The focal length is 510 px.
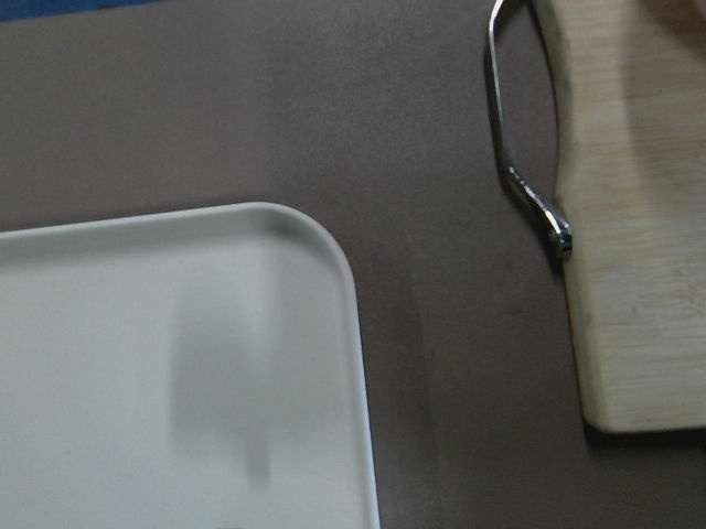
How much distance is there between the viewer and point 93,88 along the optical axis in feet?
0.664

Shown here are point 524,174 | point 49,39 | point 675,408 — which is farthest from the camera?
point 49,39

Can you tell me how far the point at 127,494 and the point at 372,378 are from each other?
10.0 centimetres

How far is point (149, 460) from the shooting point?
0.187 metres

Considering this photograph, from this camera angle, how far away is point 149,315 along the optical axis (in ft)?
0.630

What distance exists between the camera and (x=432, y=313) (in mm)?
183

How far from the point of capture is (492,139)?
18.6cm

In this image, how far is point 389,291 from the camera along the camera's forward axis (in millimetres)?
185

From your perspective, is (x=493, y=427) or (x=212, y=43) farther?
(x=212, y=43)

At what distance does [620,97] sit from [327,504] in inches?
6.71

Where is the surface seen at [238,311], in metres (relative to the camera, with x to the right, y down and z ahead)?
(-0.043, 0.018, 0.189)

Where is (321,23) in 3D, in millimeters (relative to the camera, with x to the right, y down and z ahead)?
(-13, -92, 196)

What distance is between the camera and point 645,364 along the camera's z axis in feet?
0.524

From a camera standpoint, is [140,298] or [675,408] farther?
[140,298]

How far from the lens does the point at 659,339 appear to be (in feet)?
0.525

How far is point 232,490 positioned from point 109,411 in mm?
55

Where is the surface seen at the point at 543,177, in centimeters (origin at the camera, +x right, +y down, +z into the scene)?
(6.7, -3.0, 18.2)

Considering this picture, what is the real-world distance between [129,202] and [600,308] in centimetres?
17.3

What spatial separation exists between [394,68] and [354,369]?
0.113 m

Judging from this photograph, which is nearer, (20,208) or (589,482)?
(589,482)

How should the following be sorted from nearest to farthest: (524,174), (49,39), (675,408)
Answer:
(675,408) → (524,174) → (49,39)

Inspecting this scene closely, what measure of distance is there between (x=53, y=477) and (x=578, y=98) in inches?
9.11

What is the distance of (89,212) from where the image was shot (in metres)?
0.198
